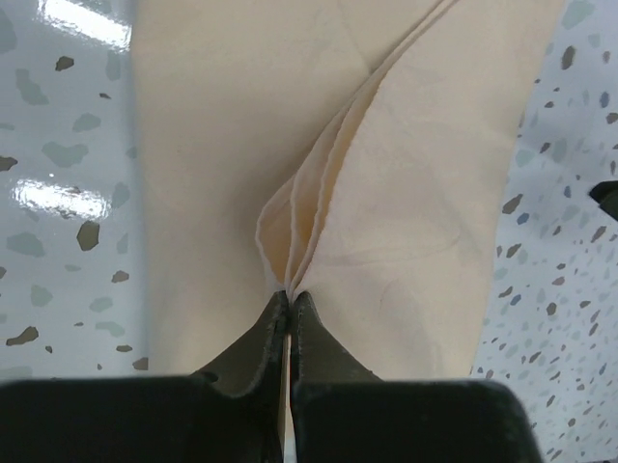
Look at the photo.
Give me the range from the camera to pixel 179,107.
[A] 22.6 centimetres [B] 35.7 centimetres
[A]
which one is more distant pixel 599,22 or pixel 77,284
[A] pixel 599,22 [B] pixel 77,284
[A]
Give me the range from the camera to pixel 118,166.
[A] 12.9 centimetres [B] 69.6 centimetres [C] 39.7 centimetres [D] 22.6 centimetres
[D]
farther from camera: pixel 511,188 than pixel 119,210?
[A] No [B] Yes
[B]
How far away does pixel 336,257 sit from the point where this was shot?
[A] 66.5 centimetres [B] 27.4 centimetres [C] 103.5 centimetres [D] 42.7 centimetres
[B]
